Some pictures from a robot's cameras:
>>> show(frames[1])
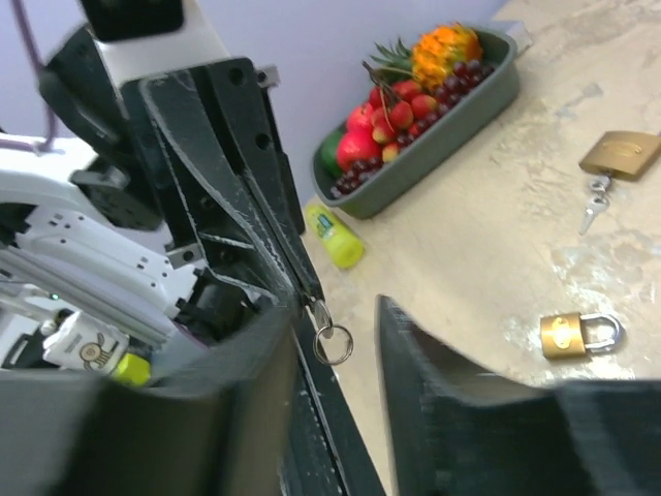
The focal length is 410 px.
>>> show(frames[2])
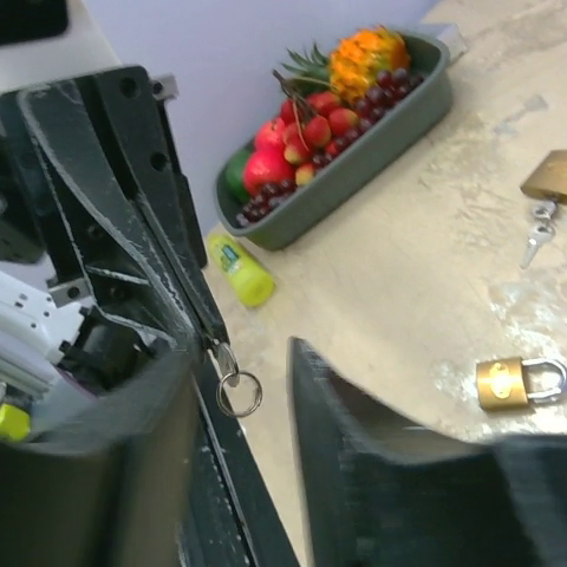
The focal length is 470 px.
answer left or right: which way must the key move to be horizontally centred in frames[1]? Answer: left
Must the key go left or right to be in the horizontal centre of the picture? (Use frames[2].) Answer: left
